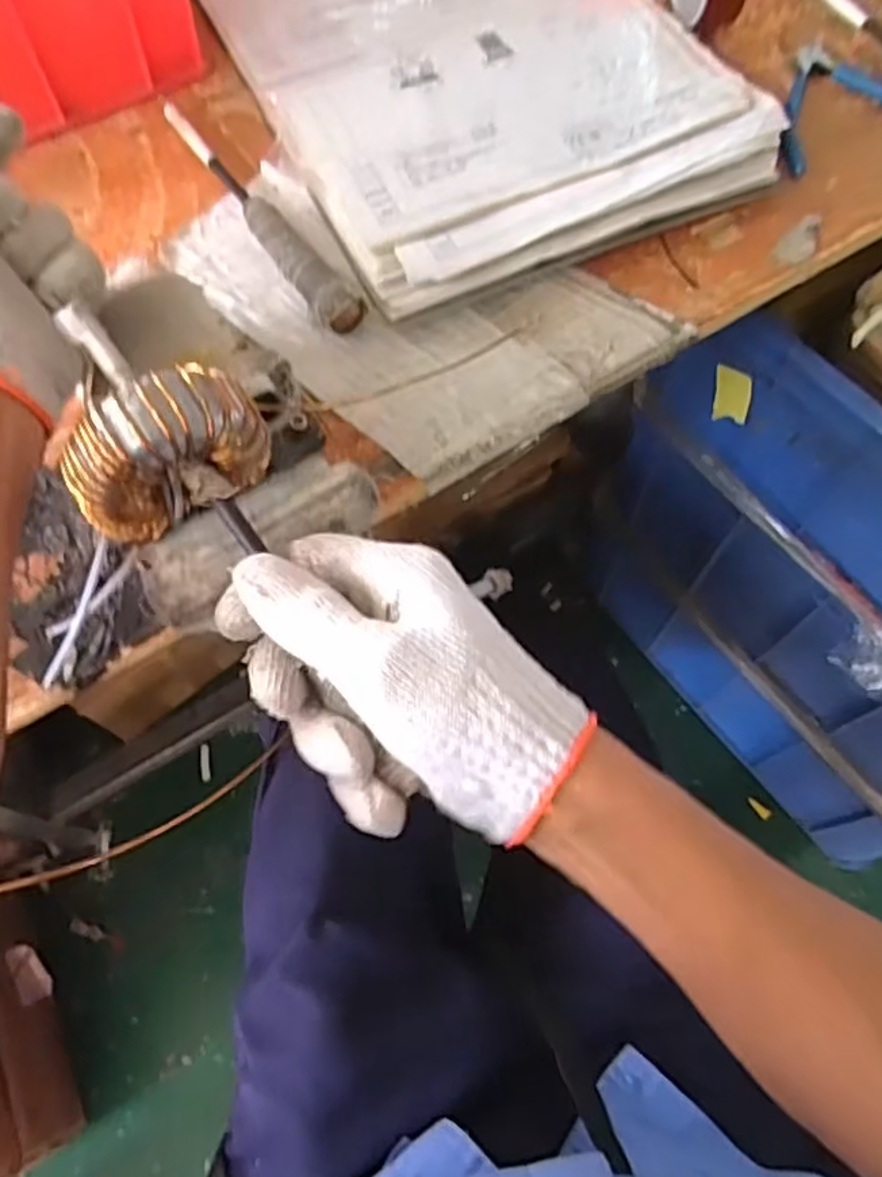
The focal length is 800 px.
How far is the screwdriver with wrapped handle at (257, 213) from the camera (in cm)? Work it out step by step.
Edges: (164, 109), (357, 327)
Actual size ≈ 20.5 cm
Size in the image = sqrt((357 - 164)^2 + (327 - 109)^2) = 291 px
Distance from the camera = focal length * actual size / size in the image = 800 * 20.5 / 291 = 56.4 cm
